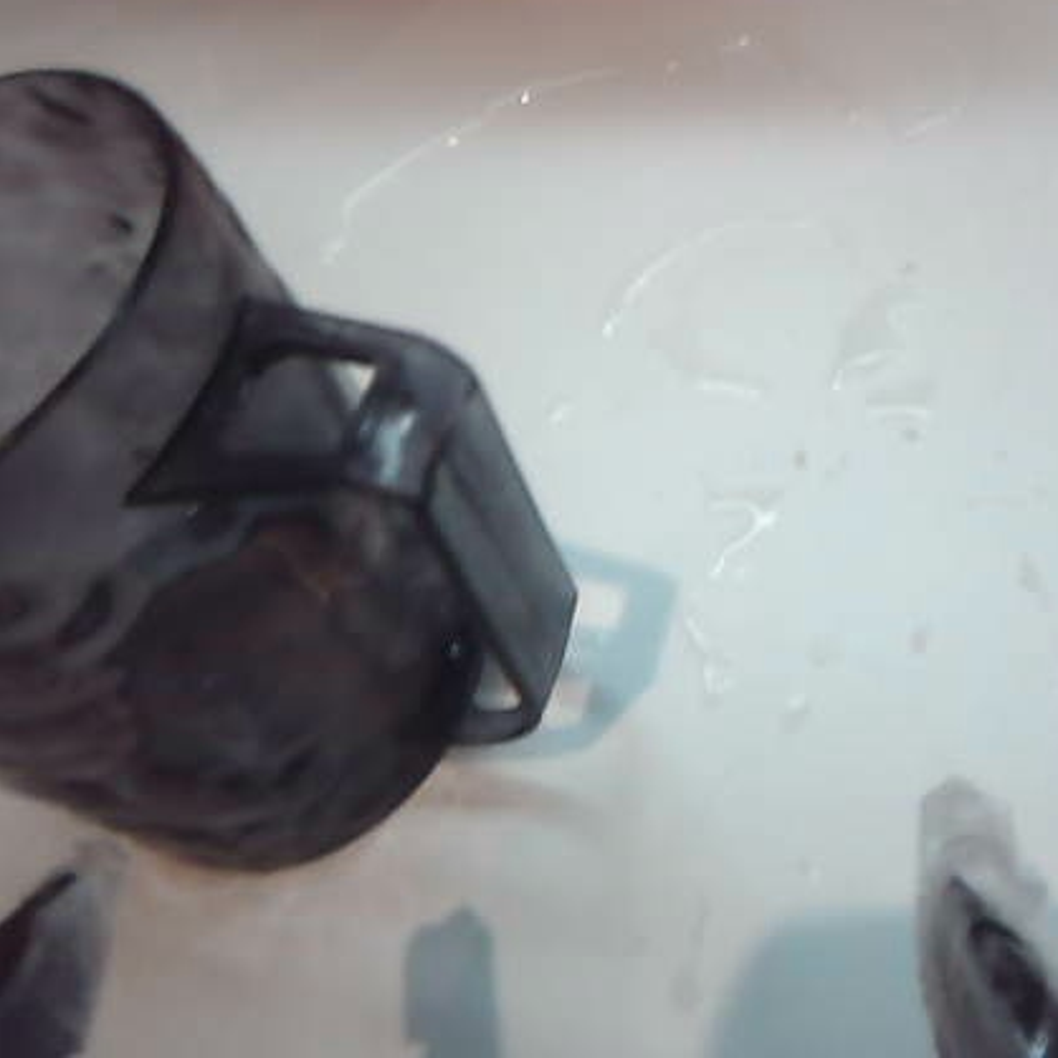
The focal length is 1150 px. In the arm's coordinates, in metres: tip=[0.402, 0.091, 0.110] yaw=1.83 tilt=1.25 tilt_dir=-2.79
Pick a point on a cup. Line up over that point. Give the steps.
Cup: at (99, 530)
Spot straight below the gripper: below the picture
Gap right in the picture ~ -0.046 m
Gap up in the picture ~ 0.039 m
Picture right, in the arm's axes = (cos(yaw), sin(yaw)) = (cos(1.83), sin(1.83)) = (-0.256, 0.967)
Picture up, in the arm's axes = (-sin(yaw), cos(yaw)) = (-0.967, -0.256)
Move = gap right * picture right + gap up * picture up = -0.046 * (-0.256, 0.967) + 0.039 * (-0.967, -0.256) = (-0.026, -0.054) m
Target = tip + move = (0.402, 0.091) + (-0.026, -0.054) = (0.376, 0.037) m
Distance to move = sqrt((-0.026)**2 + (-0.054)**2) = 0.060 m
Lined up before moving (within 0.02 m)? 0.060 >= 0.02, so no
